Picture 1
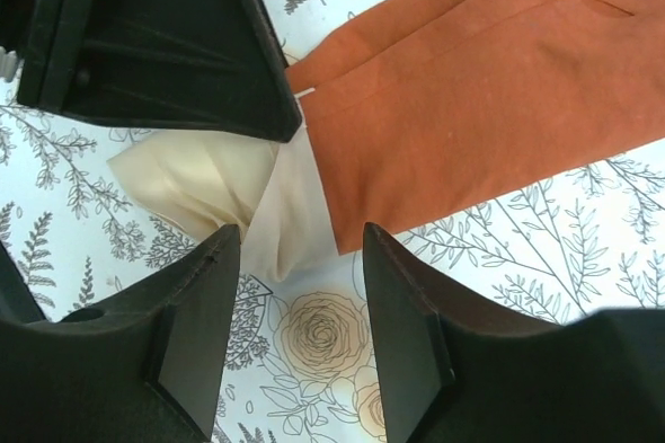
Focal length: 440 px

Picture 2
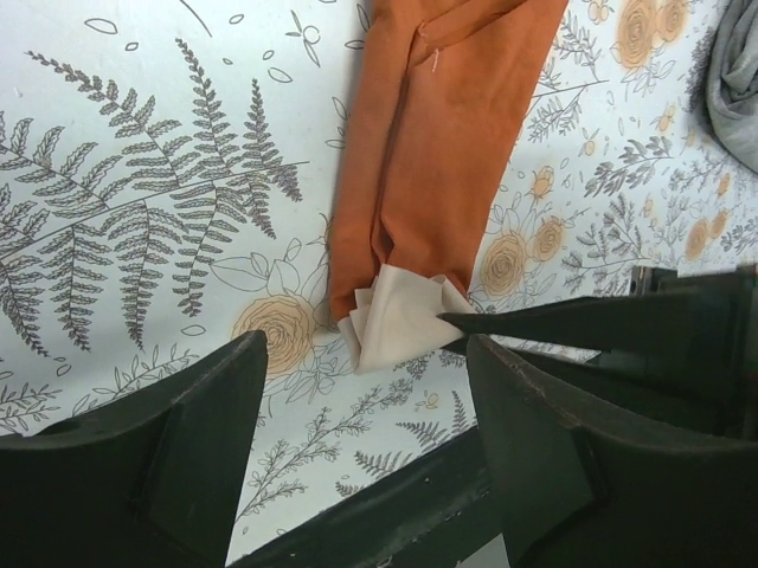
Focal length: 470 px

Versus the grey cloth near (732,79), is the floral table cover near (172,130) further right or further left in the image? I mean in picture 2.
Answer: left
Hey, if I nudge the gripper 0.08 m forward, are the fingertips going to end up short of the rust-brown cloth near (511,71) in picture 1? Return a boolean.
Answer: false
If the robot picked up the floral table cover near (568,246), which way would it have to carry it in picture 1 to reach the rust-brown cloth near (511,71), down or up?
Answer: up
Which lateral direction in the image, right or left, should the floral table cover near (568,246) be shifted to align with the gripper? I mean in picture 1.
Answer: left
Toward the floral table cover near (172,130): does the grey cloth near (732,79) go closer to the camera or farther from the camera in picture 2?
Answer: closer
